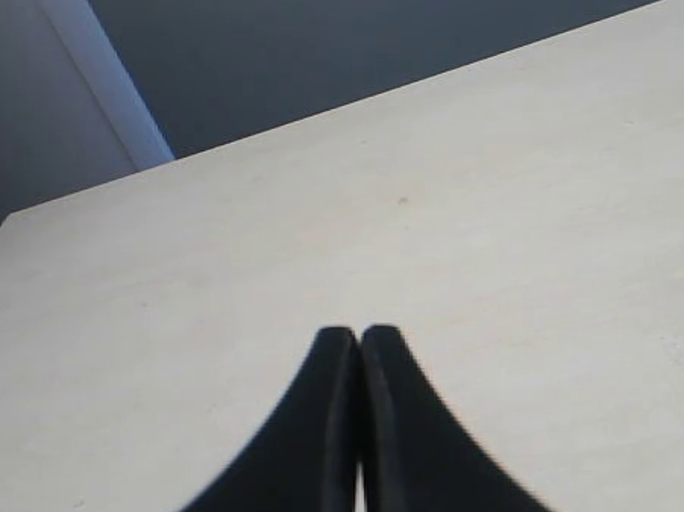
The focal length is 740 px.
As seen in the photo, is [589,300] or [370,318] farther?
[370,318]

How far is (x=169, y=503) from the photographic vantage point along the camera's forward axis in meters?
0.382

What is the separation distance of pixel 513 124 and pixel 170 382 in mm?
306

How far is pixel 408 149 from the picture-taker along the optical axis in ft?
1.907

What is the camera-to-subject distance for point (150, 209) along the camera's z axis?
25.64 inches

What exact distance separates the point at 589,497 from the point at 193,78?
814 mm

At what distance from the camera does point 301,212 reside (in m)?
0.560

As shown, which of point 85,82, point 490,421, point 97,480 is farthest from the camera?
point 85,82

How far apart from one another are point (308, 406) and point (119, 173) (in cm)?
103.5

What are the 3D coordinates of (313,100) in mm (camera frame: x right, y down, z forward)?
(-40, -214, 1015)

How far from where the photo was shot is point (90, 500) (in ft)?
1.321

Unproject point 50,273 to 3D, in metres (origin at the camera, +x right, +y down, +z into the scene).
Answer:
(-0.238, 0.013, 0.620)

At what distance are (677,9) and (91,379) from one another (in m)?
0.541

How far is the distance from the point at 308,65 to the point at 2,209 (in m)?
0.497

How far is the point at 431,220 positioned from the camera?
19.50 inches

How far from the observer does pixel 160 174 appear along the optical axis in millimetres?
707

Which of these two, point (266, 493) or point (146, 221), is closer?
point (266, 493)

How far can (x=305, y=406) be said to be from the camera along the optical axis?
3.61 inches

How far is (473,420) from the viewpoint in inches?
14.04

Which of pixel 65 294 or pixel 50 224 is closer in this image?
pixel 65 294

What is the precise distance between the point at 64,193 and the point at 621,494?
94.1 centimetres

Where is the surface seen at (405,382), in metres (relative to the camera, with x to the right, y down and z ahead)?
(0.008, 0.016, 0.098)

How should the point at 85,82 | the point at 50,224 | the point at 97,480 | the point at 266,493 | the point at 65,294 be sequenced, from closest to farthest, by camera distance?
the point at 266,493 < the point at 97,480 < the point at 65,294 < the point at 50,224 < the point at 85,82
